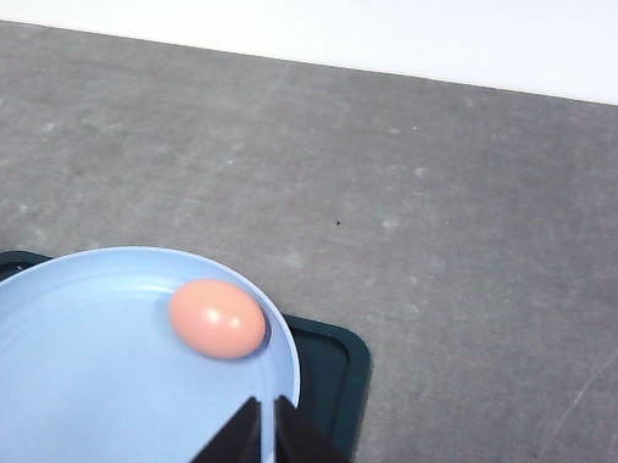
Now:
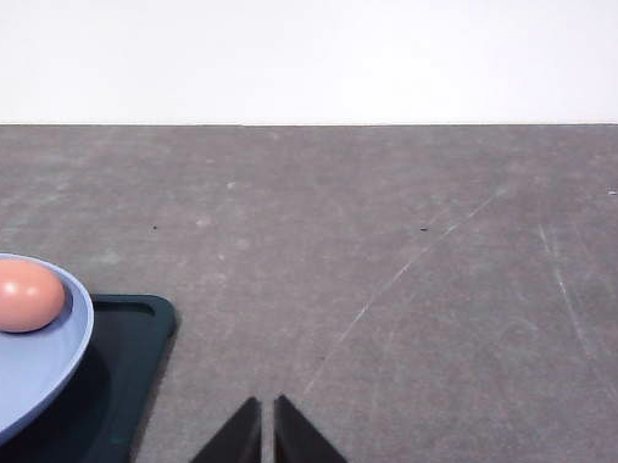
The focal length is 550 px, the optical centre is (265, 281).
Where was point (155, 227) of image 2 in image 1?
[338, 222]
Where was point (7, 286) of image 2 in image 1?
[211, 313]
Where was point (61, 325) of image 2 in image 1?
[258, 357]
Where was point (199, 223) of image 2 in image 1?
[386, 225]
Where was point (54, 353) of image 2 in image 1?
[251, 391]
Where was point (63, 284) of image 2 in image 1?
[263, 313]
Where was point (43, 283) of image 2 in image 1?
[245, 314]
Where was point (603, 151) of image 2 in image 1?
out of view
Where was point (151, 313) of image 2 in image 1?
[345, 354]
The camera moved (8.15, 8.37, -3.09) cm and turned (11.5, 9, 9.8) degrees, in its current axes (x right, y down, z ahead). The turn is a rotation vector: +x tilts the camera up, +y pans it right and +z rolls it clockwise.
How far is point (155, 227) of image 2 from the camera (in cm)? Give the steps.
Same point in image 1: (338, 222)
Lens distortion: small
Corrected for the turn = (338, 222) rotated by (-11.5, -9, -9.8) degrees = (250, 328)
Shift in y = 328 - 227 = 101 px
Pixels from centre = 328 - 281 = 47 px
Depth = (focal length × move down - pixels from centre × move ahead) / shift = (550 × 8.37 - 47 × (-3.09)) / 101 = (4603.5 - (-145.23)) / 101 = 4748.73 / 101 = 47.0 cm
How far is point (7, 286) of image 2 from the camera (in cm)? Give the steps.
Same point in image 1: (211, 313)
Lens distortion: small
Corrected for the turn = (211, 313) rotated by (-11.5, -9, -9.8) degrees = (135, 446)
Shift in y = 446 - 286 = 160 px
Pixels from centre = 446 - 281 = 165 px
Depth = (focal length × move down - pixels from centre × move ahead) / shift = (550 × 8.37 - 165 × (-3.09)) / 160 = (4603.5 - (-509.85)) / 160 = 5113.35 / 160 = 32.0 cm
